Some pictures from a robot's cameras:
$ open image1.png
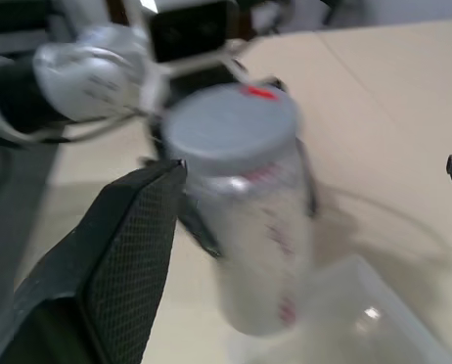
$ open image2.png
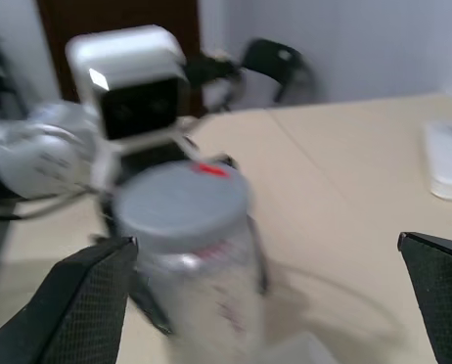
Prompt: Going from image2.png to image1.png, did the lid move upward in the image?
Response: yes

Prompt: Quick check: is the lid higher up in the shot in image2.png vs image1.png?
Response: no

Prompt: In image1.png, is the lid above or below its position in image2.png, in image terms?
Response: above

